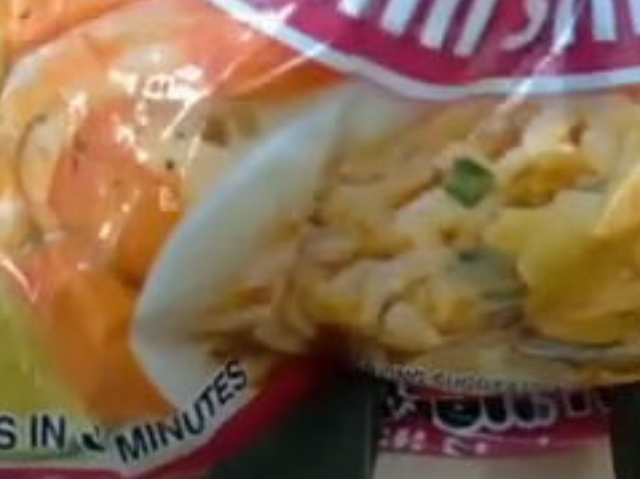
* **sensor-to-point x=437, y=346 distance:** 9 centimeters
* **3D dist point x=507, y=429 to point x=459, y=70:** 4 centimeters
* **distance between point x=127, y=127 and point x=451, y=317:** 3 centimeters
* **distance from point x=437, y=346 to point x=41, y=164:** 4 centimeters
